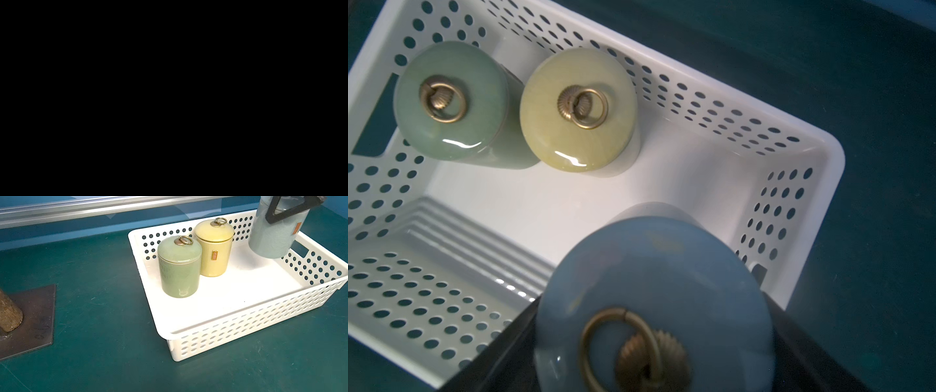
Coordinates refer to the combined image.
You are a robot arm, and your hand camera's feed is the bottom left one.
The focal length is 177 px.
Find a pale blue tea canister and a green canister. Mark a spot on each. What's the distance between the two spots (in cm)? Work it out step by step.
Pale blue tea canister: pixel (273, 236), depth ≈ 29.6 cm
Green canister: pixel (180, 267), depth ≈ 29.7 cm
Difference in the image plane ≈ 16.3 cm
Depth difference = 29.7 − 29.6 = 0.1 cm
Distance = √(difference in the image plane² + depth difference²) = √(16.3² + 0.1²) = 16.3 cm
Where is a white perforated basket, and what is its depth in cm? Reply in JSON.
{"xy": [245, 327], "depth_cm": 27.3}
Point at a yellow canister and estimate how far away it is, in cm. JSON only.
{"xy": [214, 250], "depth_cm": 34.3}
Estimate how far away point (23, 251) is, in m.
0.428
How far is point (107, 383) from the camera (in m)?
0.245
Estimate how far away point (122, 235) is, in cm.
48.1
